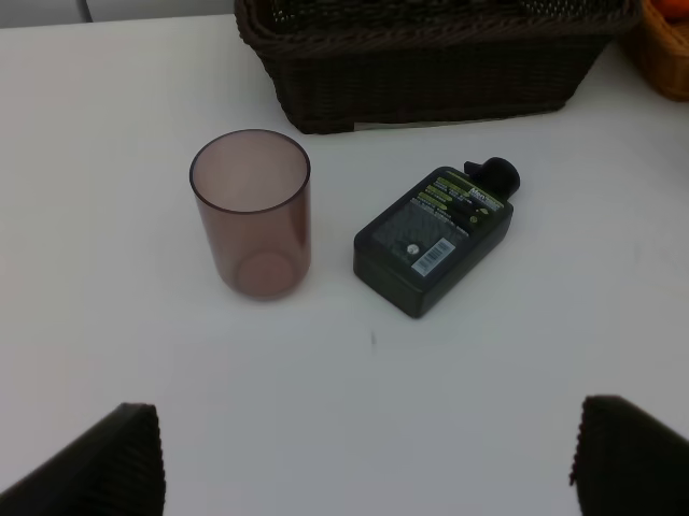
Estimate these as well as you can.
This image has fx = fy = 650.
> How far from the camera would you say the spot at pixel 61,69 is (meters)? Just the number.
0.578
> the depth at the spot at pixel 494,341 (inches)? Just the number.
16.8
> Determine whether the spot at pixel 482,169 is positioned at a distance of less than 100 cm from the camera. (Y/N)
Y
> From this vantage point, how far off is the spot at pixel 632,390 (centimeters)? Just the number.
41.0
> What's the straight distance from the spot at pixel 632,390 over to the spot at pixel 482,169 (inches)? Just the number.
7.2
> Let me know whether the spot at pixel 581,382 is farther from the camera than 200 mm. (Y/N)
Y
